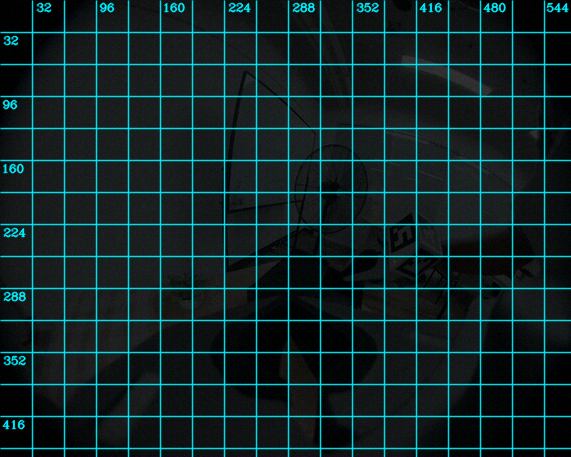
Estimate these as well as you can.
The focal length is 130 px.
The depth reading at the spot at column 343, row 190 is 103.9 cm.
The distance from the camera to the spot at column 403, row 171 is 155.7 cm.
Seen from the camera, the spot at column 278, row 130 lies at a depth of 87.6 cm.
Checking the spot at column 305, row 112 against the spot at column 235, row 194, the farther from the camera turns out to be the spot at column 305, row 112.
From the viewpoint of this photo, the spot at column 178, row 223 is 75.2 cm away.
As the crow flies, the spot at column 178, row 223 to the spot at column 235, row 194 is 43.4 cm.
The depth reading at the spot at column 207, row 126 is 68.2 cm.
